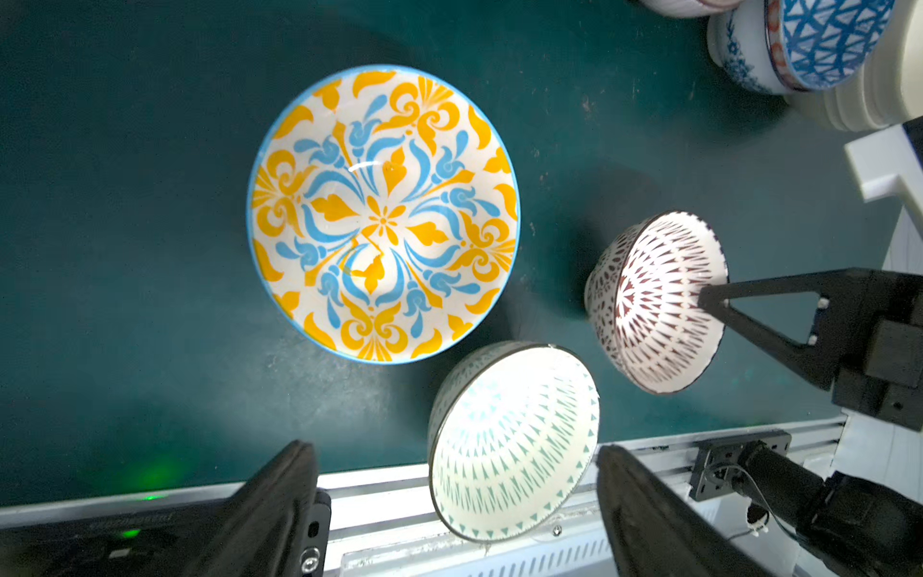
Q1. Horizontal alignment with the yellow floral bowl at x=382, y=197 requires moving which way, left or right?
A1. Left.

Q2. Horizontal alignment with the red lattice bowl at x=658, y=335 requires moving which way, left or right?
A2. Right.

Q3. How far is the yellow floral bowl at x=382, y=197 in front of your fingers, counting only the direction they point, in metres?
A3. Approximately 0.115 metres.

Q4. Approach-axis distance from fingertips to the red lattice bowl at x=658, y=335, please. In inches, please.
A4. Approximately 5.6 inches.

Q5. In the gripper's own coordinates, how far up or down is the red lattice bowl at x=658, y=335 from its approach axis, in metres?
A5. Down by 0.061 metres.

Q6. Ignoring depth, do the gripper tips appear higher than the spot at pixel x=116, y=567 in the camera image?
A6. Yes.

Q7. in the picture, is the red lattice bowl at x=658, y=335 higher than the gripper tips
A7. Yes.

